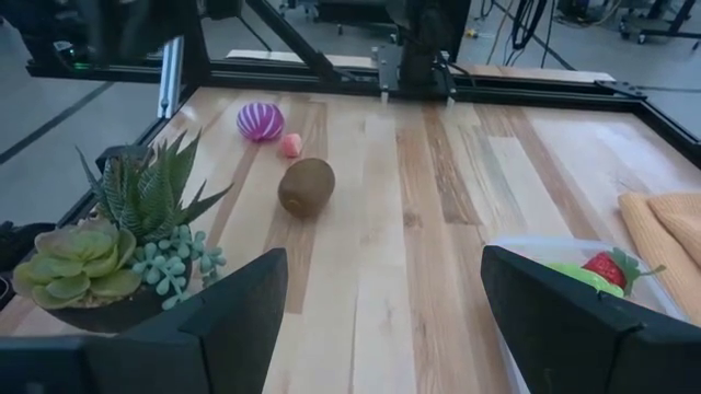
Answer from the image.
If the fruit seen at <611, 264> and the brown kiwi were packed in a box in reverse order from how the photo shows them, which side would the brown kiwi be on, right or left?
right
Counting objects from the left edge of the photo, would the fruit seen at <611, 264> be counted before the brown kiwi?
no
